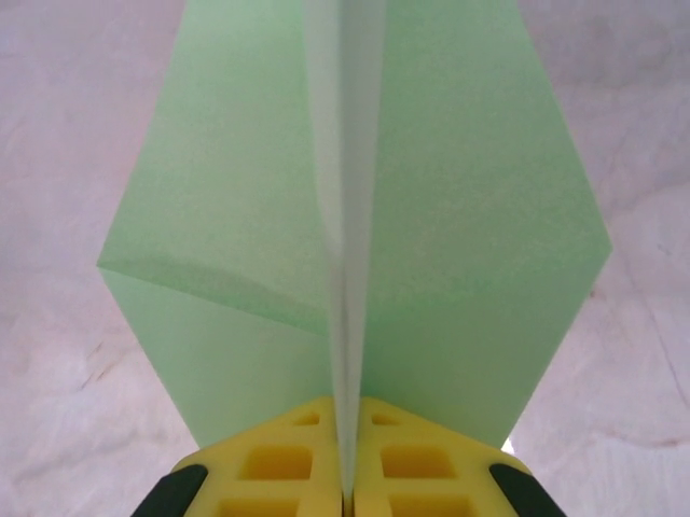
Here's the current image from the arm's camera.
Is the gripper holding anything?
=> Yes, it appears to be pinching the central fold of a green paper shape.
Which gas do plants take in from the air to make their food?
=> Carbon dioxide
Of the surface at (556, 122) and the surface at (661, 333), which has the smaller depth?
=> The surface at (556, 122).
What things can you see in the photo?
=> There is a folded piece of pale green paper, a yellow and black gripper, and a pale marbled surface.
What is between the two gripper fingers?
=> The folded middle of the paper
